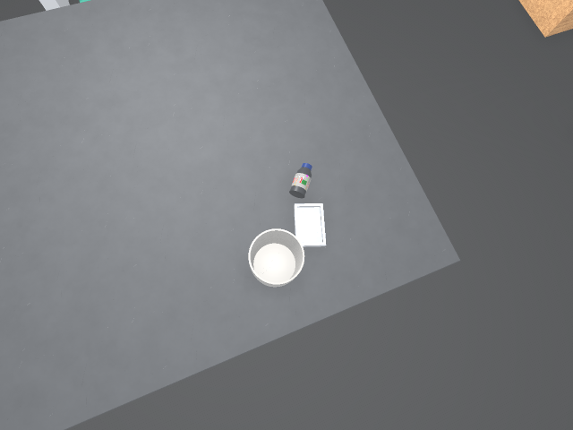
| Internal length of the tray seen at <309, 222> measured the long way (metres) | 0.103 m |
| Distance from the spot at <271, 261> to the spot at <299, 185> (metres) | 0.216 m |
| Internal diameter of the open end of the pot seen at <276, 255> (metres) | 0.124 m |
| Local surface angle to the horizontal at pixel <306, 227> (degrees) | 0° |
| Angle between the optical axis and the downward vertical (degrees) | 18° |
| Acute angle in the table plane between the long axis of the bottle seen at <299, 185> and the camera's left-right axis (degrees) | 71° |
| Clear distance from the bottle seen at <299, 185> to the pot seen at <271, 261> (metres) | 0.134 m |
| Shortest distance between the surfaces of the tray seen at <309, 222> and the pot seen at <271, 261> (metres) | 0.012 m |
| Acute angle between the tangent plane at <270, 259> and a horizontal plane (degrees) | 0° |
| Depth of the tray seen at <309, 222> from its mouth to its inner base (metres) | 0.011 m |
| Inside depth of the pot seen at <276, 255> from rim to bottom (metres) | 0.114 m |
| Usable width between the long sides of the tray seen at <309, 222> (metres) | 0.064 m |
